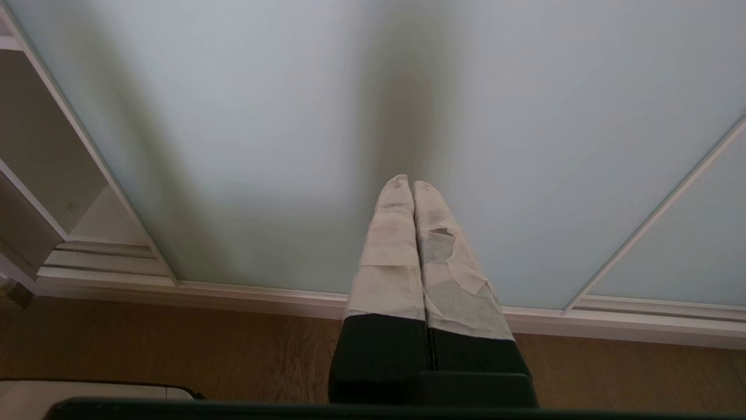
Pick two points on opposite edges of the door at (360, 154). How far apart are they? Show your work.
Actual size ≈ 82.4 cm
Edges: (101, 154), (702, 154)
Size in pixels = 702 - 101 = 601 px
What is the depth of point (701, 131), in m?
0.465
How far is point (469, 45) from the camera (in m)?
0.392
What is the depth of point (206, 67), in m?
0.417
